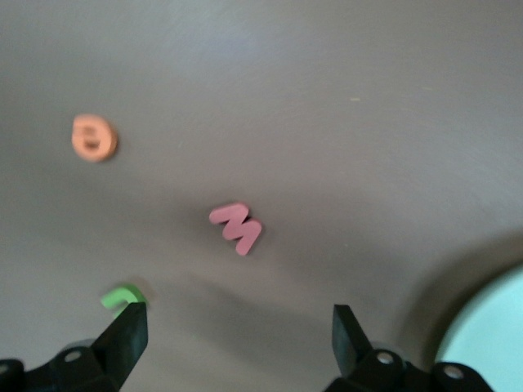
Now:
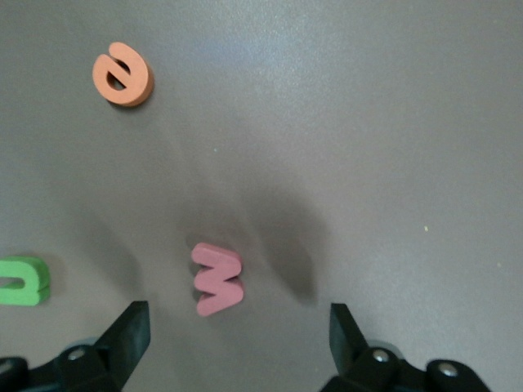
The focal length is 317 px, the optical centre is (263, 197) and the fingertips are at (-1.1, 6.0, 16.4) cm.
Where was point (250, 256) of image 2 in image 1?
[250, 197]
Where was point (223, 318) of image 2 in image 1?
[261, 249]
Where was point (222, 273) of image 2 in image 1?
[237, 219]
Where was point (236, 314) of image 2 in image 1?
[267, 241]
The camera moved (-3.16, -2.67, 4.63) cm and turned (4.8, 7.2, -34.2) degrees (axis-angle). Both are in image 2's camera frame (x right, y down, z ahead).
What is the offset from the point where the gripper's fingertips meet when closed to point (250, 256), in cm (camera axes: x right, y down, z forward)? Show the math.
Match in image 1: (250, 197)
Lens distortion: small
Corrected for the turn = (250, 197) rotated by (-4.8, -7.2, 34.2) degrees = (206, 203)
Shift in y = 203 - 256 = -53 px
Pixels from centre = 203 - 197 = 6 px
Depth = (focal length * move down - pixels from centre * move ahead) / shift = (317 * (-2.67) - 6 * 4.63) / (-53) = (-846.39 - 27.78) / (-53) = -874.17 / (-53) = 16.5 cm
Right of the camera = (x - centre x) * depth / focal length = (250 - 263) * 16.5 / 317 = -0.7 cm
Down from the camera = (y - centre y) * depth / focal length = (256 - 197) * 16.5 / 317 = 3.1 cm
From the fingertips = (right, down, depth) - fingertips = (-0.7, 3.1, 16.5) - (-1.1, 6.0, 16.4) = (0.4, -2.9, 0.1) cm
Between the fingers? no
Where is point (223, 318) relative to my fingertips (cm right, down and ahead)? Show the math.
Match in image 1: (261, 249)
Lens distortion: small
Corrected for the turn = (261, 249) rotated by (-4.8, -7.2, 34.2) degrees = (185, 254)
Shift in y = 254 - 318 = -64 px
Pixels from centre = 254 - 197 = 57 px
Depth = (focal length * move down - pixels from centre * move ahead) / shift = (317 * (-2.67) - 57 * 4.63) / (-64) = (-846.39 - 263.91) / (-64) = -1110.3 / (-64) = 17.3 cm
Right of the camera = (x - centre x) * depth / focal length = (223 - 263) * 17.3 / 317 = -2.2 cm
Down from the camera = (y - centre y) * depth / focal length = (318 - 197) * 17.3 / 317 = 6.6 cm
From the fingertips = (right, down, depth) - fingertips = (-2.2, 6.6, 17.3) - (-1.1, 6.0, 16.4) = (-1.1, 0.6, 0.9) cm
Between the fingers? maybe
